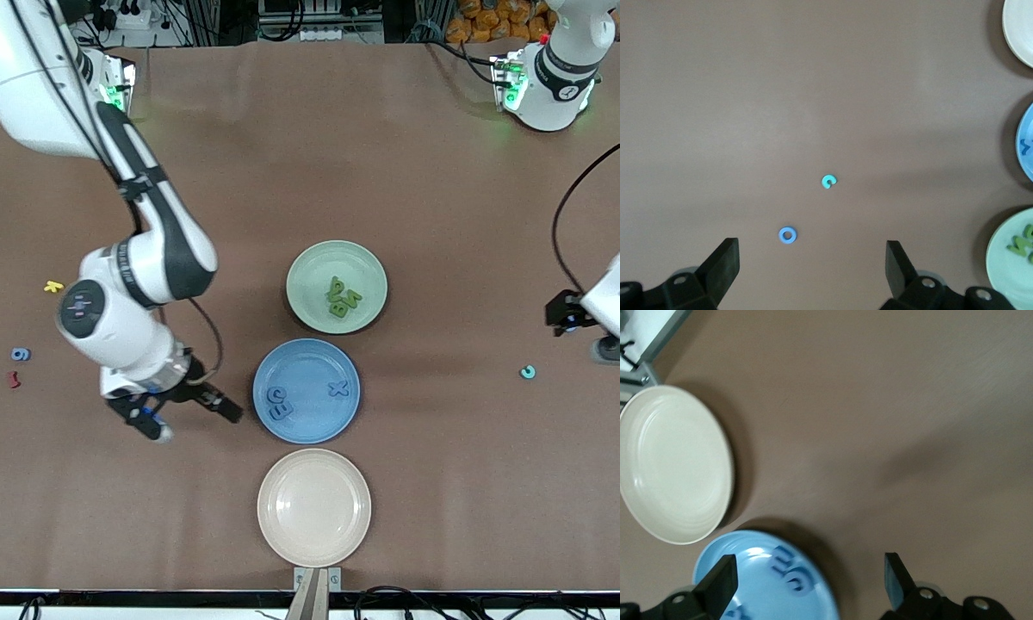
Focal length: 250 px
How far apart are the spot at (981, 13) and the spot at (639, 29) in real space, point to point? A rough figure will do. 61 centimetres
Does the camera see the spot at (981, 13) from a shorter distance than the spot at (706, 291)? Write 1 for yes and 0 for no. 0
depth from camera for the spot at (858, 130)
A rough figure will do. 46 centimetres
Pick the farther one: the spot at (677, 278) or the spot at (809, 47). the spot at (809, 47)
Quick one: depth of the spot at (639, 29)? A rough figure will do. 46 centimetres
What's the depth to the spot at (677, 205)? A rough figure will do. 49 centimetres
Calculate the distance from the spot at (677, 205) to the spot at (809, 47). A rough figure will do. 40 centimetres
